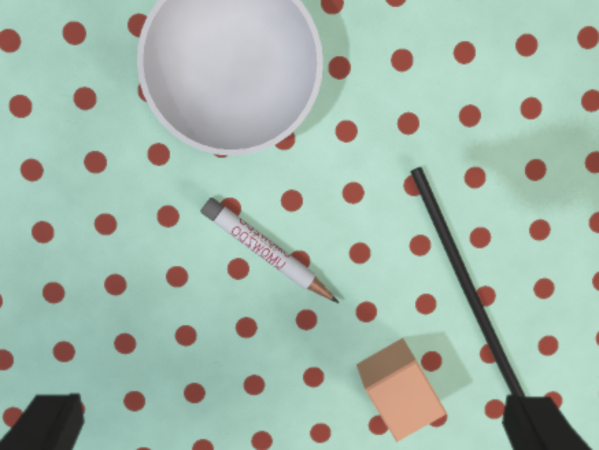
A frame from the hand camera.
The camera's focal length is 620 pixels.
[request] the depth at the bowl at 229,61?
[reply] About 32.6 centimetres.
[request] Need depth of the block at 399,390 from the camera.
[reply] Estimated at 33.1 centimetres.
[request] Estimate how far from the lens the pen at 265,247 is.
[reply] 33.9 centimetres.
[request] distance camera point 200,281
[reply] Roughly 35.1 centimetres from the viewpoint.
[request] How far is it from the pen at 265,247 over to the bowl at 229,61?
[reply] 10.2 centimetres
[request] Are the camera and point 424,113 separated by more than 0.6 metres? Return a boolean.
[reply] false
